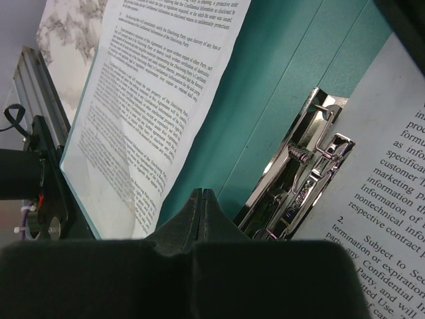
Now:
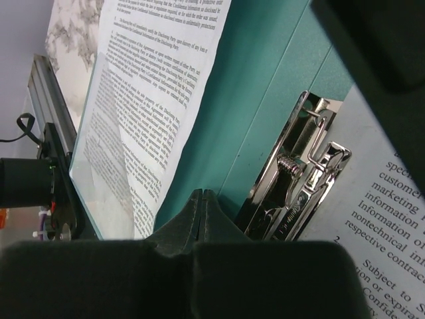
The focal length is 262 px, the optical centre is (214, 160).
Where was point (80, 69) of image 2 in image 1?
[77, 62]
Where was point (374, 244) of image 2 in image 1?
[375, 221]
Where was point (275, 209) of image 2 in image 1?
[283, 195]
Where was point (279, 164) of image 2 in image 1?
[289, 152]
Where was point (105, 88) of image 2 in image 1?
[106, 81]
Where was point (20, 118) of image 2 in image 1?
[8, 109]
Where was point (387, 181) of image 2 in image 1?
[387, 166]
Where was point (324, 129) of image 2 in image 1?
[331, 122]
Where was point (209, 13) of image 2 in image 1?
[223, 14]
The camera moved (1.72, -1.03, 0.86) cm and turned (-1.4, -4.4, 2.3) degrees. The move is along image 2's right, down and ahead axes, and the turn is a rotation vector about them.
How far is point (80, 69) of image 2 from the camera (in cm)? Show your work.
Same point in image 1: (77, 62)
Lens distortion: small
Without the rotation = (77, 62) rotated by (1.4, 4.4, -2.3) degrees = (97, 63)
Disparity in x = 97 - 80 = 17 px
Pixels from centre = 97 - 214 = -117 px
Depth = (focal length * move right - pixels from centre * move ahead) / disparity = (262 * 1.72 - (-117) * 0.86) / 17 = (450.64 - (-100.62)) / 17 = 551.26 / 17 = 32.4 cm
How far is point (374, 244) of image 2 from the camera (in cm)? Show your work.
Same point in image 1: (375, 221)
Lens distortion: small
Without the rotation = (375, 221) rotated by (1.4, 4.4, -2.3) degrees = (406, 210)
Disparity in y = 210 - 244 = -34 px
Pixels from centre = 210 - 160 = 50 px
Depth = (focal length * move down - pixels from centre * move ahead) / disparity = (262 * (-1.03) - 50 * 0.86) / (-34) = (-269.86 - 43) / (-34) = -312.86 / (-34) = 9.2 cm
